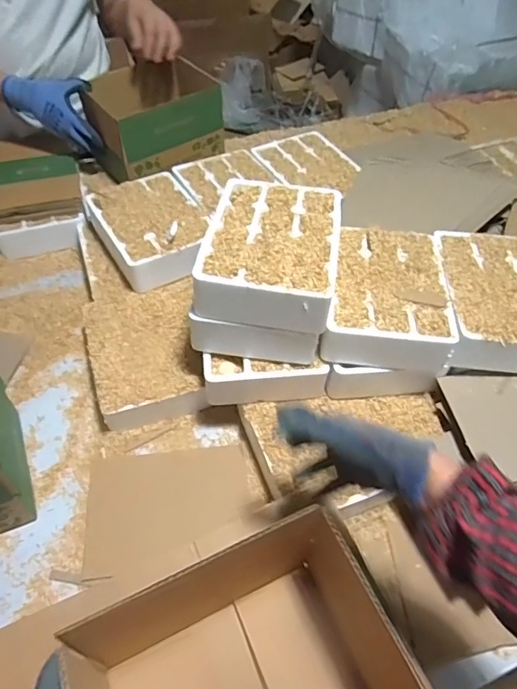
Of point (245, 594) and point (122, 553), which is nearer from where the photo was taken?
point (245, 594)

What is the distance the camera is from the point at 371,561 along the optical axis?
27.23 inches

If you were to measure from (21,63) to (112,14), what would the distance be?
0.29 meters

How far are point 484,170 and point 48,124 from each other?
91.5 cm

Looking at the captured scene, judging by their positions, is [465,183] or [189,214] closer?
[189,214]

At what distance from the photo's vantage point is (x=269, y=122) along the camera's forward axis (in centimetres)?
210.6

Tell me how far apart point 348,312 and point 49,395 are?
0.52 metres

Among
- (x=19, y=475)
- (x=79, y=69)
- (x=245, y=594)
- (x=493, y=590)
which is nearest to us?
(x=493, y=590)

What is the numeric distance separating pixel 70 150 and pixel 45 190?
207mm

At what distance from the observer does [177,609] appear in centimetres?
54.7

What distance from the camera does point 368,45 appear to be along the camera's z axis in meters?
1.97

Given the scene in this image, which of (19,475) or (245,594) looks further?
(19,475)

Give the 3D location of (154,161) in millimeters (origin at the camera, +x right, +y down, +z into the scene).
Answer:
(-223, -393, 1044)

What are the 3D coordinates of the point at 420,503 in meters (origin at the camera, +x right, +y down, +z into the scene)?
(0.144, 0.141, 0.432)

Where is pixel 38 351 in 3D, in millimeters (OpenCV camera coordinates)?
(-399, 14, 885)

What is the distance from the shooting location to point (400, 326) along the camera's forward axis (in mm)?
680

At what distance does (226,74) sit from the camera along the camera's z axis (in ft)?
6.65

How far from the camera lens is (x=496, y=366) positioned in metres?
0.71

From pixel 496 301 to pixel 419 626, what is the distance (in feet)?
1.52

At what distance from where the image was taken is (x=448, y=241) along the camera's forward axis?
80.5cm

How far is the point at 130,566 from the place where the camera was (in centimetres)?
66.1

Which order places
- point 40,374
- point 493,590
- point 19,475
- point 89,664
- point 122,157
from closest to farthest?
point 493,590 → point 89,664 → point 19,475 → point 40,374 → point 122,157

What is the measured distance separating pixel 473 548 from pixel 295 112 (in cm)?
214.8
